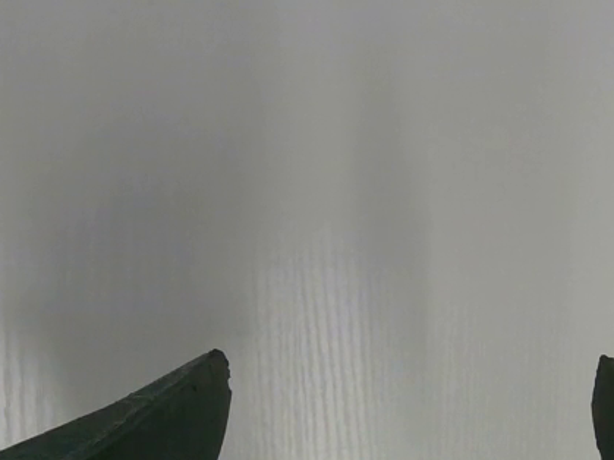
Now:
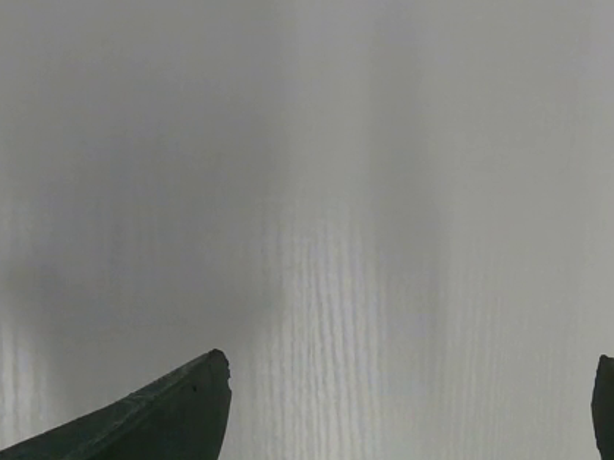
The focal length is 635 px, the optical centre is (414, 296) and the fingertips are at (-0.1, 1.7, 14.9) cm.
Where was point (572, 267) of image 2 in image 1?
[553, 271]
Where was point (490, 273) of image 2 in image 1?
[473, 276]
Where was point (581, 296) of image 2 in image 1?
[562, 298]
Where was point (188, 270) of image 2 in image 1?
[182, 268]
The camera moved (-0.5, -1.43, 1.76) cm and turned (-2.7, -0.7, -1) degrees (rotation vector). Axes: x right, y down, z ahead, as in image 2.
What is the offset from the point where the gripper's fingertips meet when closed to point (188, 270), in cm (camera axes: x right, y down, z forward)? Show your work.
Same point in image 1: (182, 268)
Lens distortion: small
Without the rotation = (182, 268) rotated by (2.7, 0.7, 1) degrees = (191, 234)
Shift in y = 234 - 270 = -36 px
Pixels from centre = 234 - 296 = -62 px
Depth = (focal length * move down - pixels from centre * move ahead) / shift = (635 * (-1.43) - (-62) * 1.76) / (-36) = (-908.05 - (-109.12)) / (-36) = -798.93 / (-36) = 22.2 cm
Right of the camera = (x - centre x) * depth / focal length = (188 - 414) * 22.2 / 635 = -7.9 cm
Down from the camera = (y - centre y) * depth / focal length = (270 - 296) * 22.2 / 635 = -0.9 cm
From the fingertips = (right, down, depth) - fingertips = (-7.9, -0.9, 22.2) - (-0.1, 1.7, 14.9) = (-7.8, -2.6, 7.3) cm
Is that point where the fingertips would close? no
